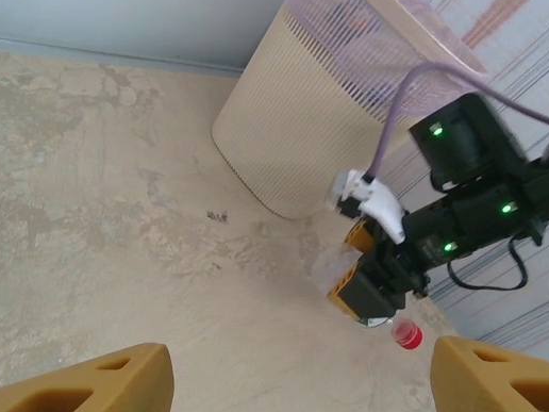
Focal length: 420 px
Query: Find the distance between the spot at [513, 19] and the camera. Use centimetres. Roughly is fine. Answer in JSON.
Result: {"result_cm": 62}
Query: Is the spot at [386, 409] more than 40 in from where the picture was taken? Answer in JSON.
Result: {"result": false}
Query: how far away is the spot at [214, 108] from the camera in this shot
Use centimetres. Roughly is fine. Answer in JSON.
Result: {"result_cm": 67}
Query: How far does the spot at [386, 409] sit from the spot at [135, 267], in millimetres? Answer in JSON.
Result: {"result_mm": 326}
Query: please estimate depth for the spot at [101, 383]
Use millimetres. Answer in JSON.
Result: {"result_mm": 73}
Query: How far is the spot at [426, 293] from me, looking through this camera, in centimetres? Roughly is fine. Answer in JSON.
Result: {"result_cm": 38}
